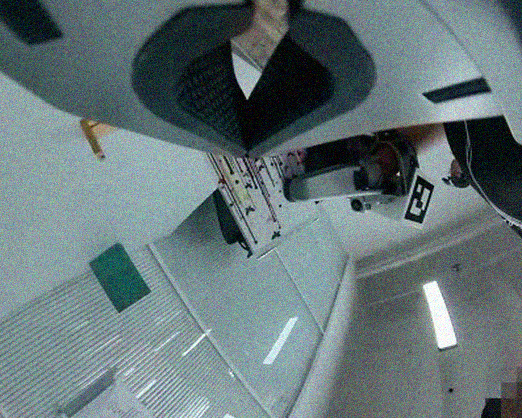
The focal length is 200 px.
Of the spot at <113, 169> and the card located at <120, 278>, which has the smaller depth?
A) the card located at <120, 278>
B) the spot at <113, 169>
B

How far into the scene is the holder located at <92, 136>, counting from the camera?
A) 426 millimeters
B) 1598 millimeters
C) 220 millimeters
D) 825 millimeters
C

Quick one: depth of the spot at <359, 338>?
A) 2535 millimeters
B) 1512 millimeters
A

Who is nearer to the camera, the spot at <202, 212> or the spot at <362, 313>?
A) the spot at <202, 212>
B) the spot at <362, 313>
A

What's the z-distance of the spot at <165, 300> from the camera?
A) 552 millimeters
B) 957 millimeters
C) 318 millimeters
B

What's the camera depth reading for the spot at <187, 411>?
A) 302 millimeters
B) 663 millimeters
B

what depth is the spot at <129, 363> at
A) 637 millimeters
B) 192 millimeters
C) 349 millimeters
A

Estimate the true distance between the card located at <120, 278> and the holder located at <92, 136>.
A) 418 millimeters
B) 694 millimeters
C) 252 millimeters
B

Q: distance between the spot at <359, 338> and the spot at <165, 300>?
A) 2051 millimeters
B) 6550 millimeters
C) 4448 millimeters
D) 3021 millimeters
D

